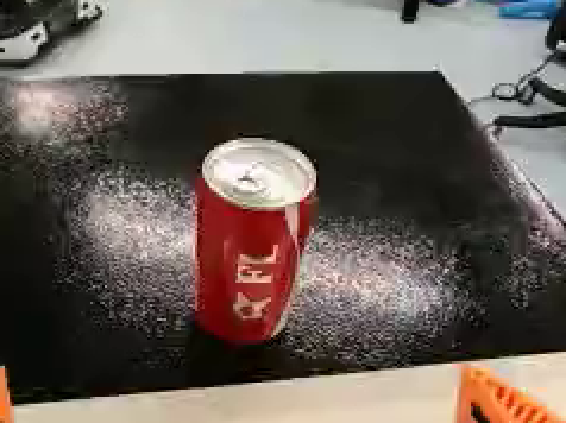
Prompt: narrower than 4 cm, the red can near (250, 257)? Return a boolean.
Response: false

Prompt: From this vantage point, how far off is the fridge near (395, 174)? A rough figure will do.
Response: roughly 46 cm

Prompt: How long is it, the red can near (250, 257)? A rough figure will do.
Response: roughly 12 cm

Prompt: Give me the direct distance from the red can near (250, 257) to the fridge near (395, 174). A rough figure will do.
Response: roughly 22 cm

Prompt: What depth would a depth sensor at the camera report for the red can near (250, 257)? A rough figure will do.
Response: roughly 29 cm

